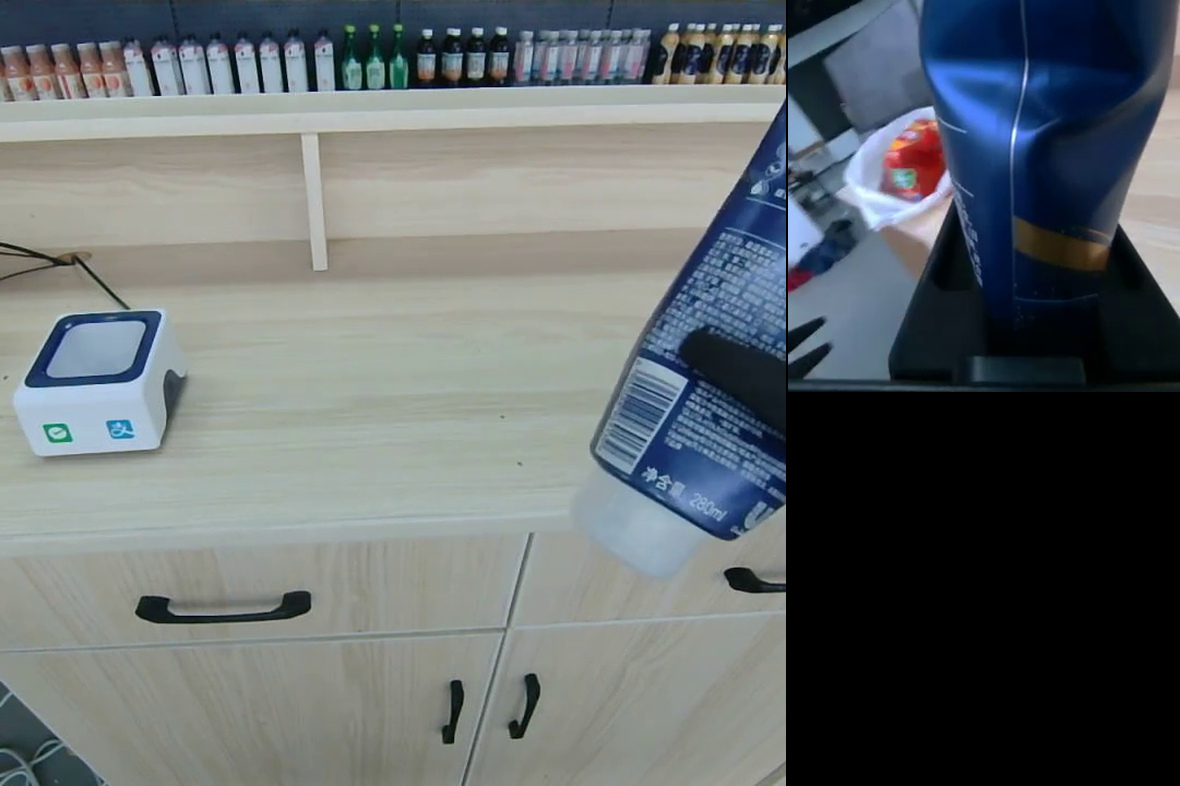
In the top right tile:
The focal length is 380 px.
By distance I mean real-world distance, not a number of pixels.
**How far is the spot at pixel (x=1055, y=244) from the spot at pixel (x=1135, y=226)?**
approx. 283 millimeters

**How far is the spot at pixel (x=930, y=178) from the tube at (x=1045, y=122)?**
approx. 635 millimeters

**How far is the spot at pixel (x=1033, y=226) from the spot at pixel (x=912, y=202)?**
approx. 610 millimeters

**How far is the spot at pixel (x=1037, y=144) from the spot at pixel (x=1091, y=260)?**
approx. 26 millimeters

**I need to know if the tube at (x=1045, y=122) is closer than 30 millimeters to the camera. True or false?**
false

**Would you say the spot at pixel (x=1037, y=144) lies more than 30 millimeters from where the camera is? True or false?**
true

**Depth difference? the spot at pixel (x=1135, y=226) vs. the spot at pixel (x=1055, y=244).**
approx. 258 millimeters

